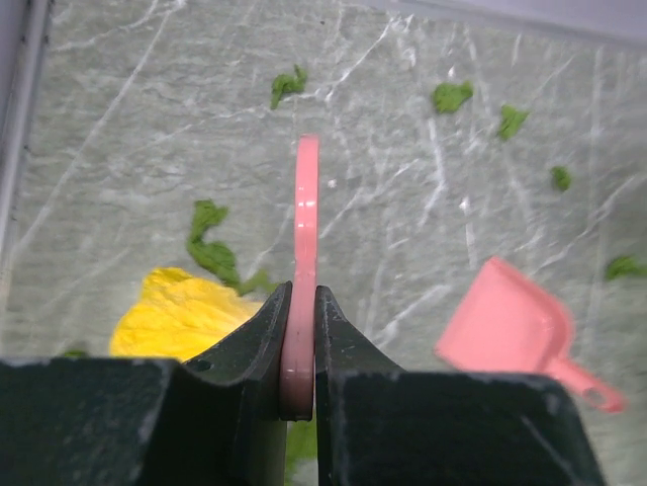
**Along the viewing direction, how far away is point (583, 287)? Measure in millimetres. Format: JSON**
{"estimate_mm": 521}

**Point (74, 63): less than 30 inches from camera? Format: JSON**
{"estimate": true}

